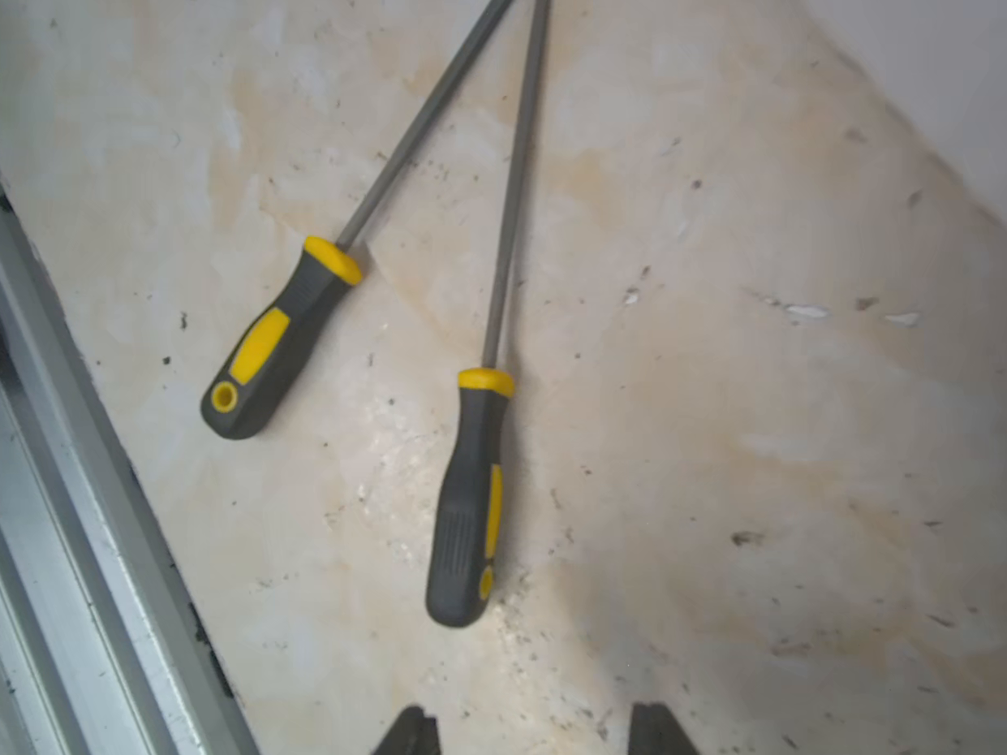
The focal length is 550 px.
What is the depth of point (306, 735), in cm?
16.0
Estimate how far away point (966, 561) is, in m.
0.124
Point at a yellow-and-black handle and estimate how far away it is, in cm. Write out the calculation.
Position in the image: (268, 356)
Endpoints: (218, 433), (340, 249)
Size in the image = sqrt((340 - 218)^2 + (433 - 249)^2) = 221 px
Physical size ≈ 6.0 cm
Depth = focal length * physical size / size in the image = 550 * 6.0 / 221 = 14.9 cm
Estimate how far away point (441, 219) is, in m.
0.157
